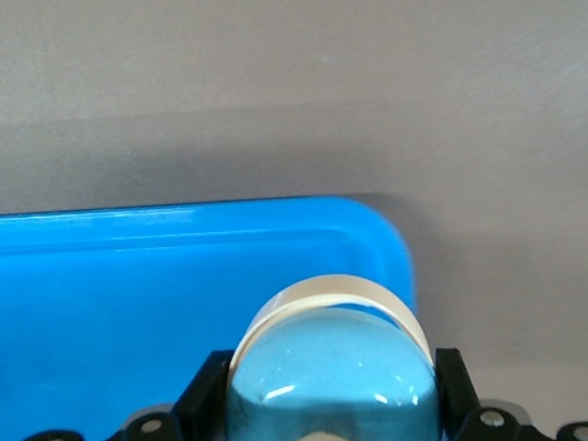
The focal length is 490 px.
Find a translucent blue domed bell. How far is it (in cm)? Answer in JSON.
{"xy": [333, 392], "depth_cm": 11.5}
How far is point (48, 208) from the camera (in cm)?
25.0
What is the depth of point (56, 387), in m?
0.26
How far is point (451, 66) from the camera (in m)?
0.23
